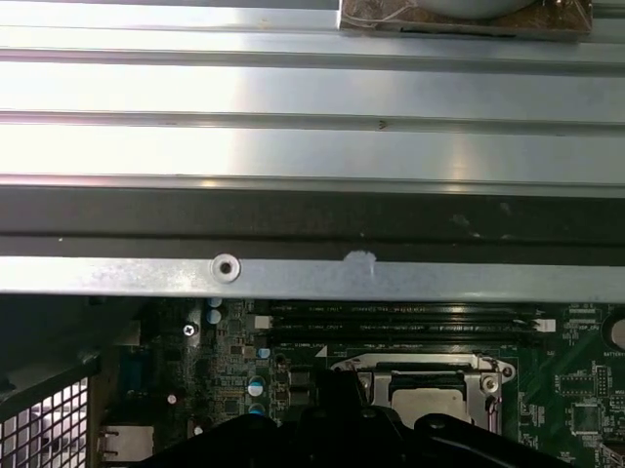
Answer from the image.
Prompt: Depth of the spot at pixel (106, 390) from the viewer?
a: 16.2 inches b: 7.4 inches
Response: b

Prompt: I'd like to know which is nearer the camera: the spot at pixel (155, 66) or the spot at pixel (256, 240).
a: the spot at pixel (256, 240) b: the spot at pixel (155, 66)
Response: a

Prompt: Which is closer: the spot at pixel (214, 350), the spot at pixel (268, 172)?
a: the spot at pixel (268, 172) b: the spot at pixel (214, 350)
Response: b

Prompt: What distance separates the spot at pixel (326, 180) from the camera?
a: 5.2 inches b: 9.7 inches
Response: b

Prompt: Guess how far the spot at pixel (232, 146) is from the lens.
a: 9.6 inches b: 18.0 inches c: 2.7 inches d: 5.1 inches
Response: a

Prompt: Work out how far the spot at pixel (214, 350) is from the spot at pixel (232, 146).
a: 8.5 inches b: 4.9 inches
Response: b

